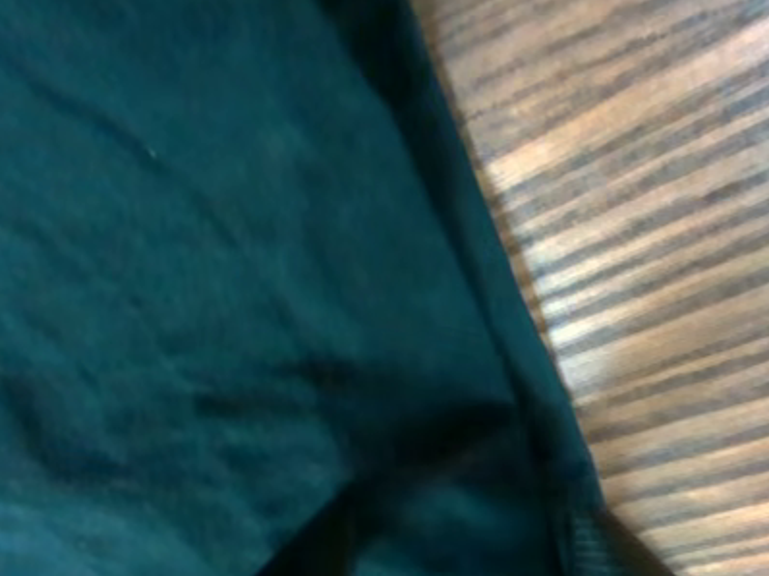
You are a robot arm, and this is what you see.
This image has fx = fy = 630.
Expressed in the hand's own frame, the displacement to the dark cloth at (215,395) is 0.043 metres left, 0.014 metres up and 0.014 metres forward.
